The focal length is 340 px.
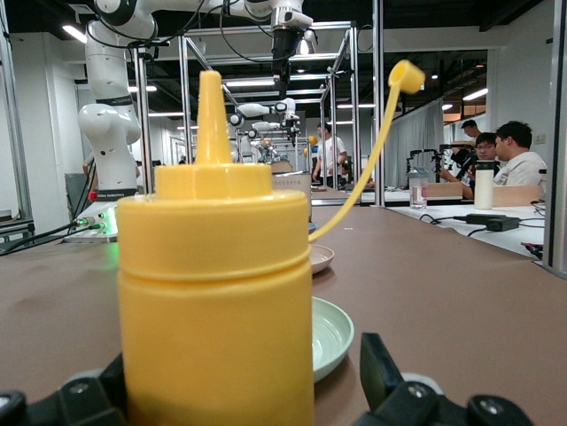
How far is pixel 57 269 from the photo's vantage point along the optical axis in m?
0.688

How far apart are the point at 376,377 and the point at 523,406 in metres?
0.201

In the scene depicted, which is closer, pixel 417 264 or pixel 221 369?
pixel 221 369

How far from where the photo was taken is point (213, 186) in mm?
96

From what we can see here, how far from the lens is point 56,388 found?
284mm

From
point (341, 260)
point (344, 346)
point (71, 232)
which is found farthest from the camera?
point (71, 232)

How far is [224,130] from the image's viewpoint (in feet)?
0.368

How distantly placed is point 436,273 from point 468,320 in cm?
19.0

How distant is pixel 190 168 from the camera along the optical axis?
0.316 feet

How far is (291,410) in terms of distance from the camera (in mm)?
103

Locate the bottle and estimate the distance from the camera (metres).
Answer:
[216,293], 0.091 metres

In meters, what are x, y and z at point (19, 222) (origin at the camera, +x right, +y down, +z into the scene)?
(-1.322, 0.038, 1.683)

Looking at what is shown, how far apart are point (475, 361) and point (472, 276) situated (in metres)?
0.280

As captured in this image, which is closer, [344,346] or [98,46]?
[344,346]

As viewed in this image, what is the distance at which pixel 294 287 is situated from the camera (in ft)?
0.338

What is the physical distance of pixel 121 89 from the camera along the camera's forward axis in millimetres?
1040

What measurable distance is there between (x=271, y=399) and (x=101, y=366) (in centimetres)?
28.9

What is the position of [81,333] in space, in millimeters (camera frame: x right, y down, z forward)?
(-234, 135, 388)
